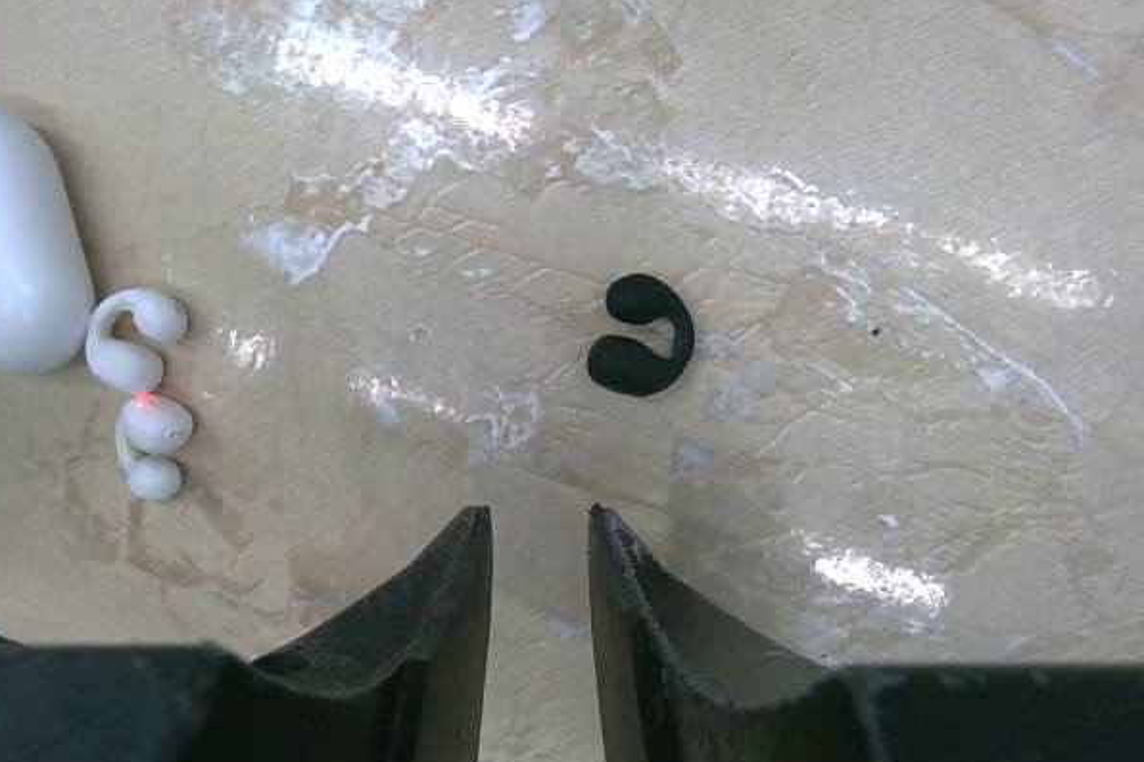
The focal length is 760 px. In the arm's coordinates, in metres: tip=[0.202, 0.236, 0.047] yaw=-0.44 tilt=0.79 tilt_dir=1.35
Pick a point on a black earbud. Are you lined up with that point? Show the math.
Black earbud: at (626, 365)
Spot straight below the gripper: (571, 491)
Error right in the picture: about 0.013 m
Error up in the picture: about 0.031 m
Picture right, in the arm's axes = (cos(yaw), sin(yaw)) = (cos(-0.44), sin(-0.44)) = (0.905, -0.426)
Picture up, in the arm's axes = (-sin(yaw), cos(yaw)) = (0.426, 0.905)
Move = error right * picture right + error up * picture up = 0.013 * (0.905, -0.426) + 0.031 * (0.426, 0.905) = (0.025, 0.023) m
Target = tip + move = (0.202, 0.236) + (0.025, 0.023) = (0.227, 0.259) m
Distance to move = sqrt(0.025^2 + 0.023^2) = 0.034 m
Lined up (within 0.02 m)? 0.034 >= 0.02, so no
